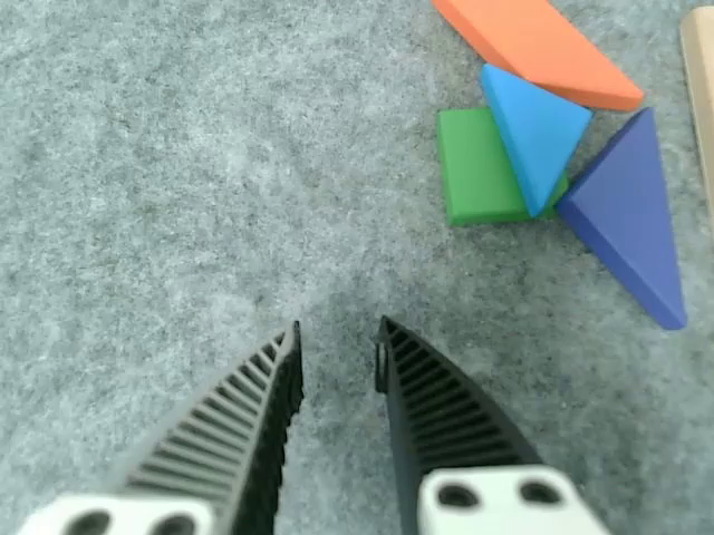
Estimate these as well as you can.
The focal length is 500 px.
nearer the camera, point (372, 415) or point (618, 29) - Point (372, 415).
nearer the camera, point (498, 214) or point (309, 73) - Point (498, 214).
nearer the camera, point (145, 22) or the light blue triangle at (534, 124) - The light blue triangle at (534, 124).
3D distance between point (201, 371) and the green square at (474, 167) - 9.7 centimetres.
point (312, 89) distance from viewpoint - 16.3 centimetres.
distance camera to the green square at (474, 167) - 14.3 centimetres.
